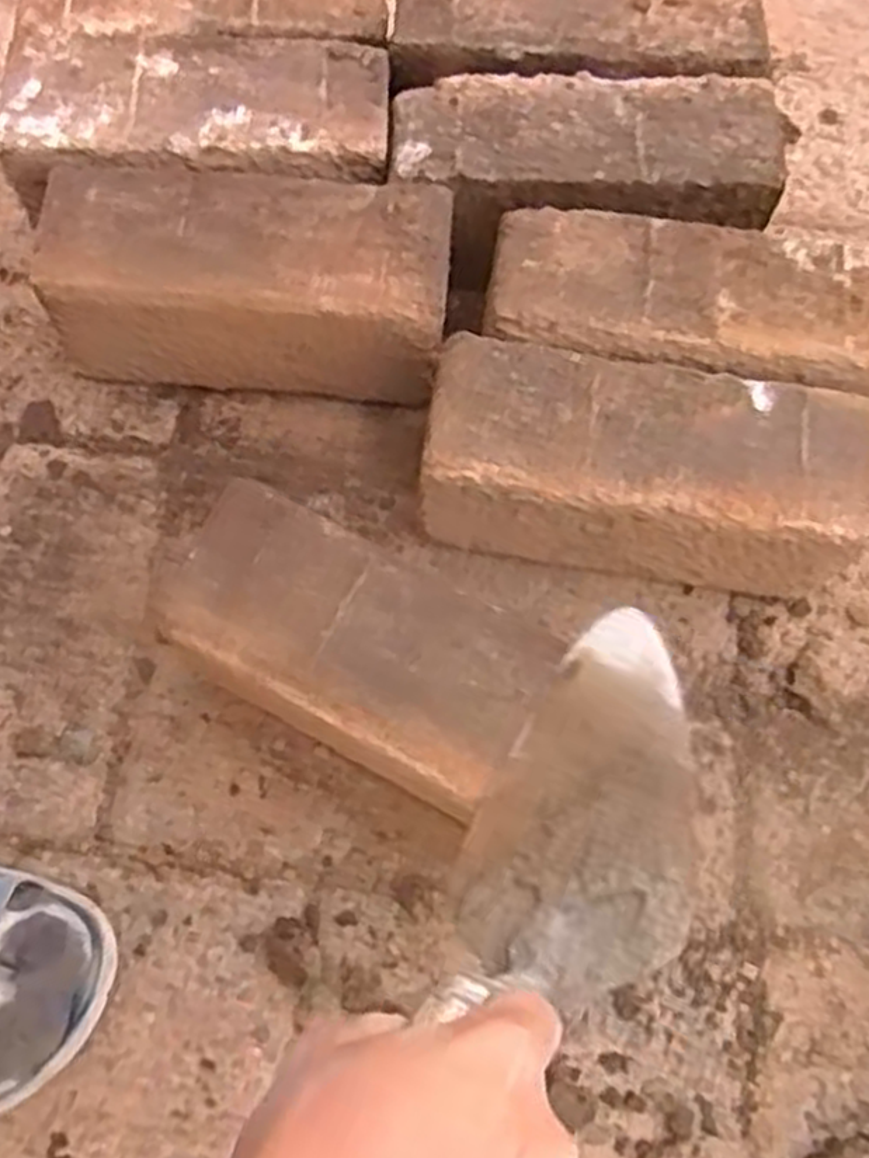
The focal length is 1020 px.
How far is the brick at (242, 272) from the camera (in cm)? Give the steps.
Endpoints: (30, 264), (447, 290)
Actual size ~ 23.2 cm
Apparent size = sqrt((447 - 30)**2 + (290 - 264)**2) = 418 px
Depth = focal length * actual size / apparent size = 1020 * 23.2 / 418 = 56.6 cm
